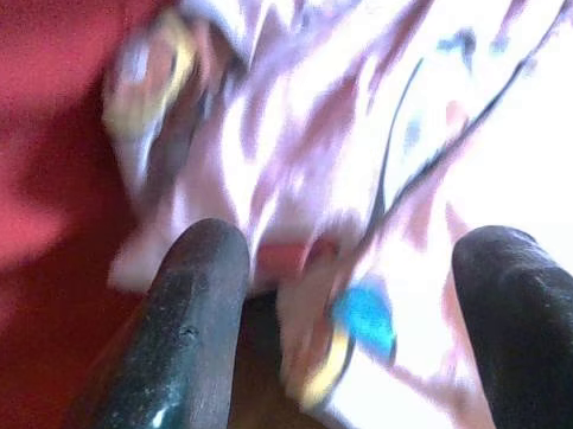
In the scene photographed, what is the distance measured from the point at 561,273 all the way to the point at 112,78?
224 mm

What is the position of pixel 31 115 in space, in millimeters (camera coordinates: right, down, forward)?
(-117, -45, 226)

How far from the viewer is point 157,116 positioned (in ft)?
0.85

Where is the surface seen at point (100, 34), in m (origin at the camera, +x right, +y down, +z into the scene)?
(-0.085, -0.082, 0.224)

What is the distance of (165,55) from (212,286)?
0.664 feet

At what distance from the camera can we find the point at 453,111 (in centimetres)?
29.4

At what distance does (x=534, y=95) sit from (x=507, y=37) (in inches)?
1.71

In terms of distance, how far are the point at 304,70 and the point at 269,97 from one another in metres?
0.03

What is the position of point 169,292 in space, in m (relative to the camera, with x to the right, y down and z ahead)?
(-0.018, 0.012, 0.072)

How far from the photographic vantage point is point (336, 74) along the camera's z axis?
0.28 metres

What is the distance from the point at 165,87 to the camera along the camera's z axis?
252 mm

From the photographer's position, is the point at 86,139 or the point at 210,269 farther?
the point at 86,139

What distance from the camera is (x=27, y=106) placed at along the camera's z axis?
22.0cm

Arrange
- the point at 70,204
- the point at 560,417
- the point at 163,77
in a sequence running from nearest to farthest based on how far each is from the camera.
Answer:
the point at 560,417 → the point at 163,77 → the point at 70,204

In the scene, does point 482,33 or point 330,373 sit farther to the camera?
point 482,33

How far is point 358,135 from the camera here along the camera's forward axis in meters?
0.28

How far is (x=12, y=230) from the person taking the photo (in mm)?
269

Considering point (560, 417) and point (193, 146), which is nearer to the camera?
point (560, 417)

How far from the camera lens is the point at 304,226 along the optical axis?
28.0 cm

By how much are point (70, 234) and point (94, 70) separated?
114 mm

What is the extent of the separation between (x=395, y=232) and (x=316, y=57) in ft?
0.38

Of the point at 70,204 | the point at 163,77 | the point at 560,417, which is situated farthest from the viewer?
the point at 70,204

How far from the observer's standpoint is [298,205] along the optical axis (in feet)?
0.91
